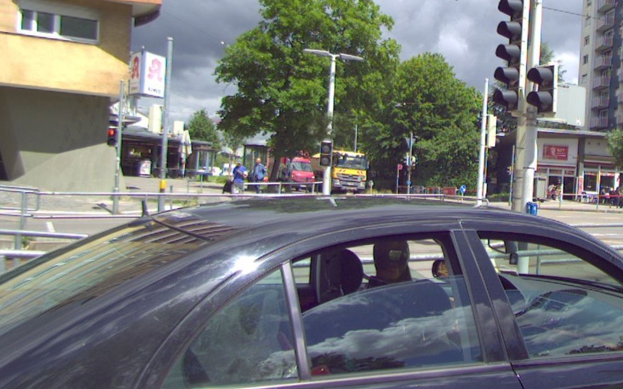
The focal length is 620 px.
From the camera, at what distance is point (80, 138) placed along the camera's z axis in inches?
1012

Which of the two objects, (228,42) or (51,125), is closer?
(51,125)

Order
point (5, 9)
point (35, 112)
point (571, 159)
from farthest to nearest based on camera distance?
1. point (571, 159)
2. point (35, 112)
3. point (5, 9)

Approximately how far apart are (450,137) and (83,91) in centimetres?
3857

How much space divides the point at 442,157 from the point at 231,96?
30193 millimetres

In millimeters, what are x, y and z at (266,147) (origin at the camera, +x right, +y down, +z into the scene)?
(-2060, -2245, 31836)

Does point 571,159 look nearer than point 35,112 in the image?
No

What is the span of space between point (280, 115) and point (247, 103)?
6.40 ft

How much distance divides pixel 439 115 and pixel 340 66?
106ft

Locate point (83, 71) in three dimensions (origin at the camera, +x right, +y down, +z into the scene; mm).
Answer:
(-8103, -4350, 24466)

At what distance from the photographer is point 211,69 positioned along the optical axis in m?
31.2

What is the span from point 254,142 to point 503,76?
25016 millimetres

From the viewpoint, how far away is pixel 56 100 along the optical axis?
83.6ft

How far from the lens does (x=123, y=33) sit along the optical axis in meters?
24.8

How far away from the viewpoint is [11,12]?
2380 centimetres

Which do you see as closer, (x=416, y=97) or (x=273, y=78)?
(x=273, y=78)

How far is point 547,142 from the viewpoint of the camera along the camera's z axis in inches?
2202

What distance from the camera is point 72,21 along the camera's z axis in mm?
29881

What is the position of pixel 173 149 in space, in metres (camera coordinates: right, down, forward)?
(-11.69, -3.79, 57.60)

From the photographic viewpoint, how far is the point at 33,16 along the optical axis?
948 inches

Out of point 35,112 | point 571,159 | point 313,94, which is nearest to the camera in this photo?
point 35,112

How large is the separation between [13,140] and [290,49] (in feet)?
39.3

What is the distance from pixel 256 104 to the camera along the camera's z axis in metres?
30.8
